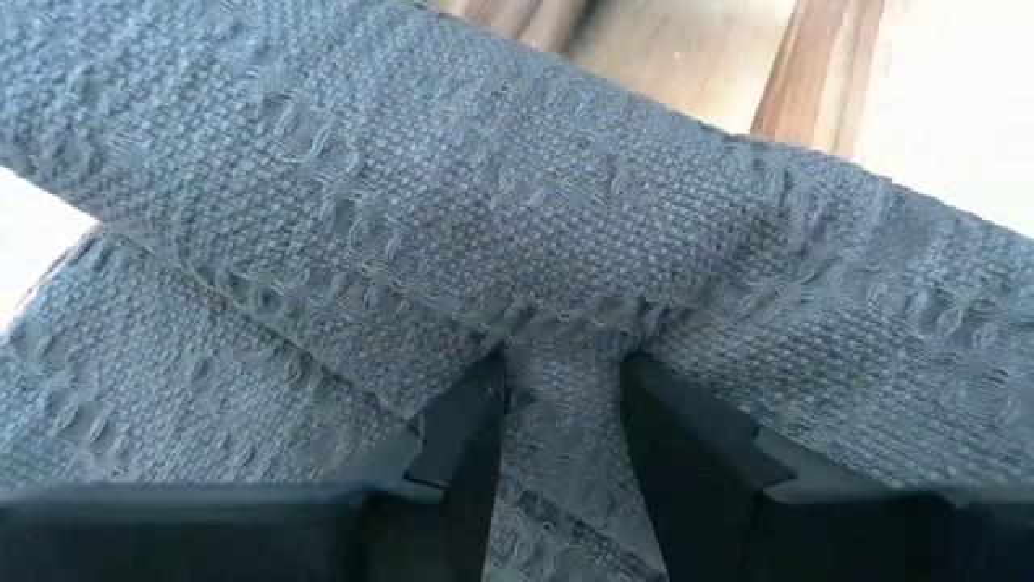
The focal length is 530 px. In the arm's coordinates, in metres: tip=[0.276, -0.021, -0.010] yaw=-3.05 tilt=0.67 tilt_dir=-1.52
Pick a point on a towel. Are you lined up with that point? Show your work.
Towel: pixel (566, 388)
Spot straight below the gripper: (569, 387)
Error right in the image ≈ -0.001 m
Error up in the image ≈ -0.002 m
Image right, in the arm's axes = (cos(yaw), sin(yaw)) = (cos(-3.05), sin(-3.05)) = (-0.996, -0.091)
Image up, in the arm's axes = (-sin(yaw), cos(yaw)) = (0.091, -0.996)
Move = error right × image right + error up × image up = -0.001 × (-0.996, -0.091) + (-0.002) × (0.091, -0.996) = (0.001, 0.002) m
New position = tip + move = (0.276, -0.021) + (0.001, 0.002) = (0.277, -0.019) m
Distance to move = √(0.001² + 0.002²) = 0.002 m
Lined up (within 0.02 m)? 0.002 < 0.02, so yes
